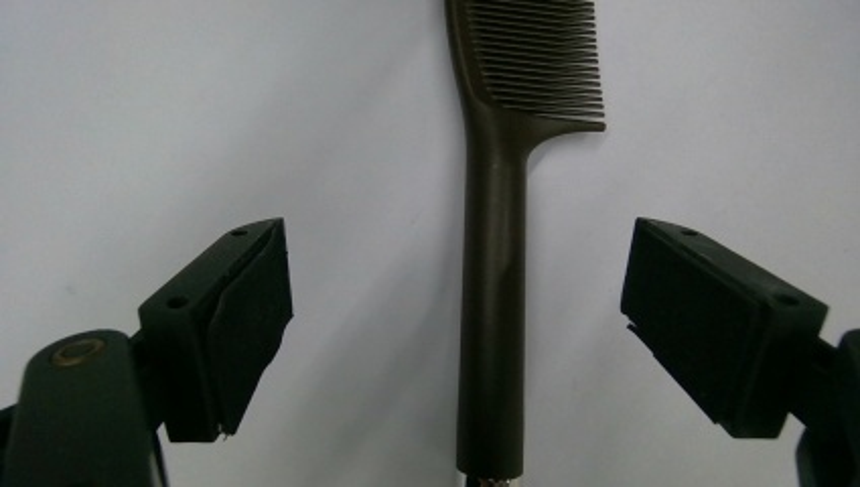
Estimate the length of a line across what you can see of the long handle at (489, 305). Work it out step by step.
Real size ≈ 1.8 cm
Edges: (463, 305), (524, 306)
Apparent size = √((524 − 463)² + (306 − 305)²) = 61 px
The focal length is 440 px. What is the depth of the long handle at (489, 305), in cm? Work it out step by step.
Distance from the camera = focal length × real size / apparent size = 440 × 1.8 / 61 = 13.0 cm
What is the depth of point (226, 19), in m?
0.148
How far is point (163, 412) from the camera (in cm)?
6.7
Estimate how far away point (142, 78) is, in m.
0.146
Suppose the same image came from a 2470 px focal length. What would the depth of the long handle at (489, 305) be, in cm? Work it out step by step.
Distance from the camera = focal length × real size / apparent size = 2470 × 1.8 / 61 = 72.9 cm
